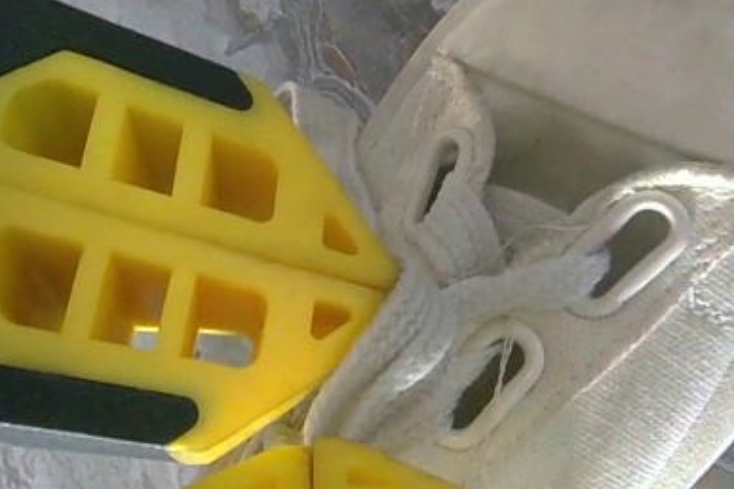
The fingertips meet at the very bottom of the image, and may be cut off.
The shoe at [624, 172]: nearer than 3 centimeters to the end effector's fingertips?
no
